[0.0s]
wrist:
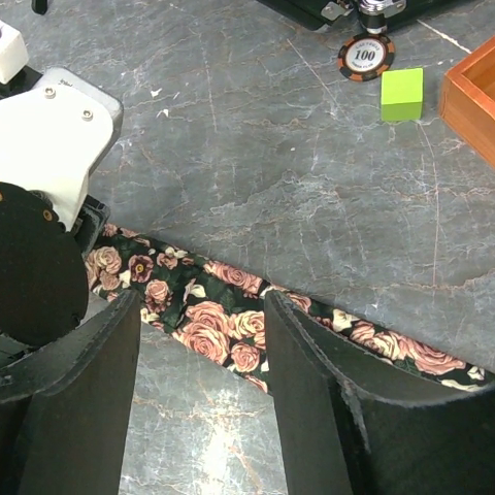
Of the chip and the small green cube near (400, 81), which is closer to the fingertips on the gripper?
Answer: The small green cube.
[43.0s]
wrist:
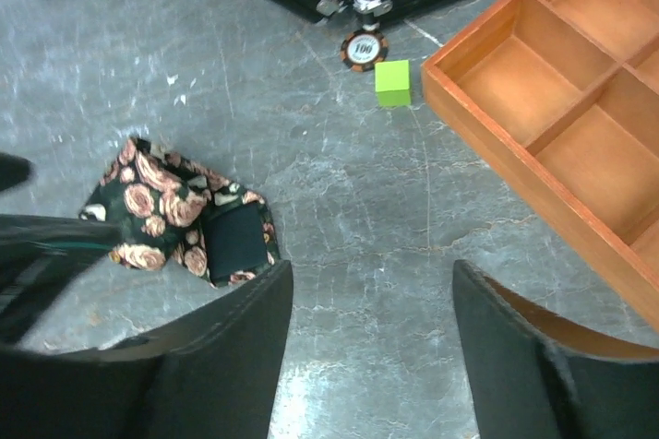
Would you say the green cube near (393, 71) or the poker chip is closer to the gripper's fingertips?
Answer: The green cube.
